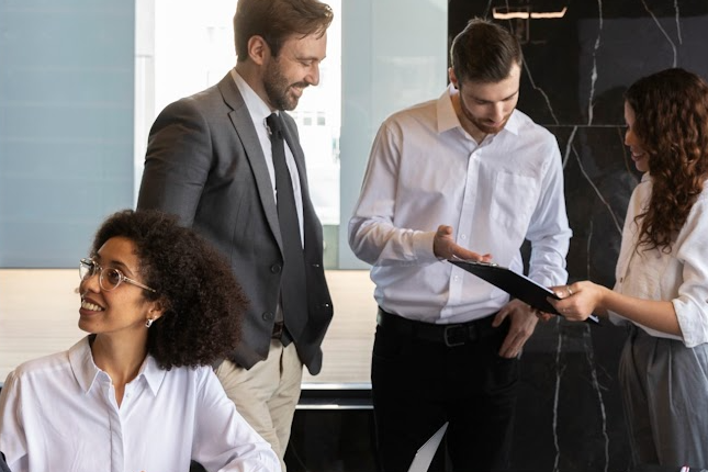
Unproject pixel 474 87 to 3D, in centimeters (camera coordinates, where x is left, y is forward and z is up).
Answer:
(-33, 363, 40)

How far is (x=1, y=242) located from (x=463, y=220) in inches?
69.8

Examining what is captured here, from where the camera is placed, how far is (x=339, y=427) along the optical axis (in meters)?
4.54

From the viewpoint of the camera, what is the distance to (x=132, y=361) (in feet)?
8.92

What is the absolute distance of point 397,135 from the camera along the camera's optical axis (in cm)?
390

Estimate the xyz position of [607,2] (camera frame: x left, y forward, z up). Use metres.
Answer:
(-0.83, 4.34, 0.76)

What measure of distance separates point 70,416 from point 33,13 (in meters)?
2.42

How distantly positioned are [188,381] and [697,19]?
238 centimetres

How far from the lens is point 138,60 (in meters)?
4.76

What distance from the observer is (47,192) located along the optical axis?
4.76m

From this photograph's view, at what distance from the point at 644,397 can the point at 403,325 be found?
77 centimetres

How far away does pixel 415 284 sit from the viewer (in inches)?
148

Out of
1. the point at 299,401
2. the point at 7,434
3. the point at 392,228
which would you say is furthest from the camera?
the point at 299,401

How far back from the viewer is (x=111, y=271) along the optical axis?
267 cm

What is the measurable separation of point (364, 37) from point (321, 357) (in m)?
1.27

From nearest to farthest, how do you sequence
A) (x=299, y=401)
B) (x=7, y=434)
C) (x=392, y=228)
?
1. (x=7, y=434)
2. (x=392, y=228)
3. (x=299, y=401)

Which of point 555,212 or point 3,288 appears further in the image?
point 3,288

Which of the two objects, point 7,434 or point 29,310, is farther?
point 29,310

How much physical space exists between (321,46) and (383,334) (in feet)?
2.80

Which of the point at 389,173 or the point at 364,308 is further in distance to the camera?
the point at 364,308

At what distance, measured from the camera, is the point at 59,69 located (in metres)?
4.74

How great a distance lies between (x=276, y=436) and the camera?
374 cm

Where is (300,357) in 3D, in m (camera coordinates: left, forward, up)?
(0.15, 3.74, -0.33)
